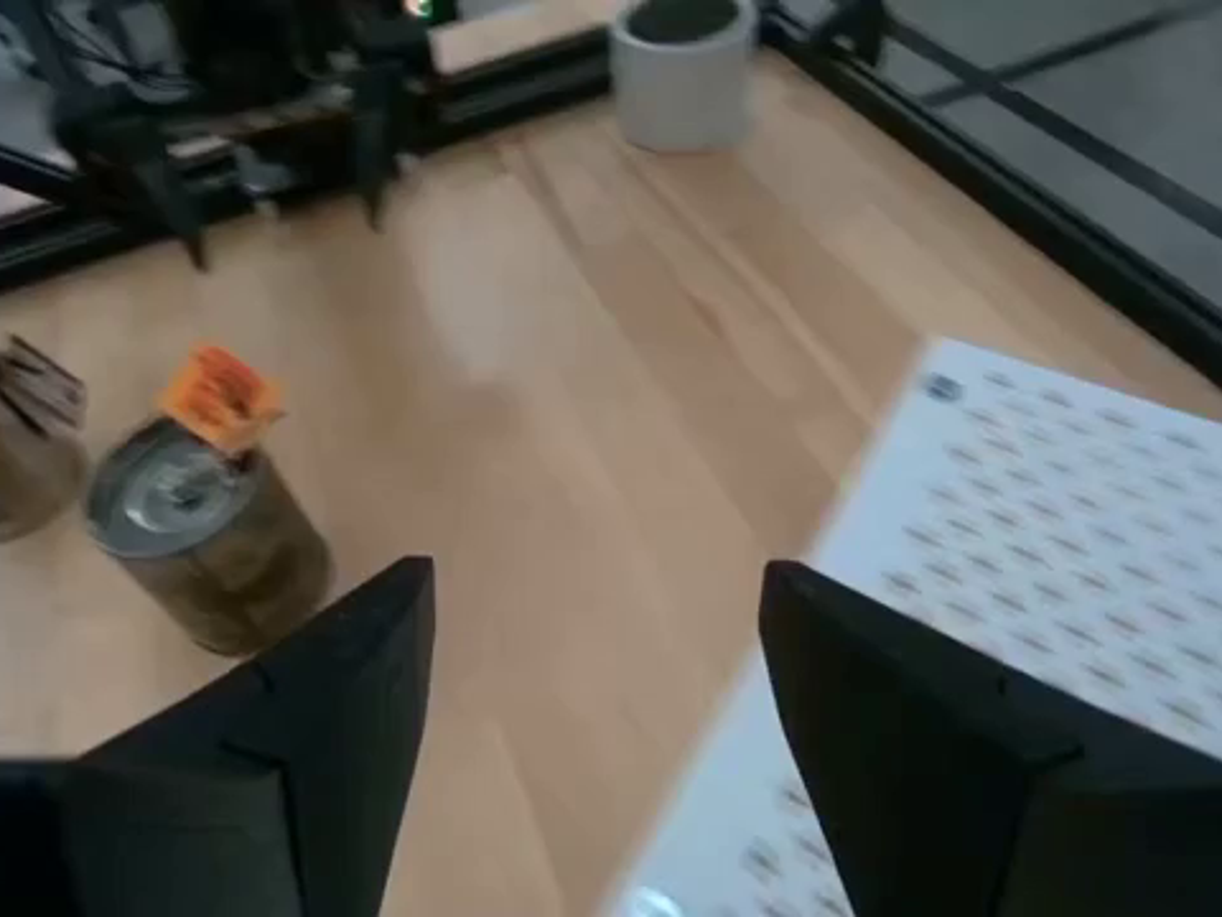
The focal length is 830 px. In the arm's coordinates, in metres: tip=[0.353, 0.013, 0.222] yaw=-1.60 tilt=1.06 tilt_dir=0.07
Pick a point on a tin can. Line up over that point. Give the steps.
Tin can: pixel (197, 520)
Going straight down, the gripper lands: below the picture
Gap right in the picture ≈ -0.166 m
Gap up in the picture ≈ 0.128 m
Picture right, in the arm's axes = (cos(yaw), sin(yaw)) = (cos(-1.60), sin(-1.60)) = (-0.029, -1.000)
Picture up, in the arm's axes = (-sin(yaw), cos(yaw)) = (1.000, -0.029)
Move = gap right · picture right + gap up · picture up = -0.166 · (-0.029, -1.000) + 0.128 · (1.000, -0.029) = (0.133, 0.162) m
Target = tip + move = (0.353, 0.013) + (0.133, 0.162) = (0.486, 0.175) m
Distance to move = √(0.133² + 0.162²) = 0.210 m
Lined up before moving (within 0.02 m)? 0.210 ≥ 0.02, so no
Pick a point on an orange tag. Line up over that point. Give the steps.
Orange tag: pixel (220, 398)
Going straight down, the gripper lands: below the picture
Gap right in the picture ≈ -0.164 m
Gap up in the picture ≈ 0.182 m
Picture right, in the arm's axes = (cos(yaw), sin(yaw)) = (cos(-1.60), sin(-1.60)) = (-0.029, -1.000)
Picture up, in the arm's axes = (-sin(yaw), cos(yaw)) = (1.000, -0.029)
Move = gap right · picture right + gap up · picture up = -0.164 · (-0.029, -1.000) + 0.182 · (1.000, -0.029) = (0.187, 0.159) m
Target = tip + move = (0.353, 0.013) + (0.187, 0.159) = (0.540, 0.172) m
Distance to move = √(0.187² + 0.159²) = 0.245 m
Lined up before moving (within 0.02 m)? 0.245 ≥ 0.02, so no
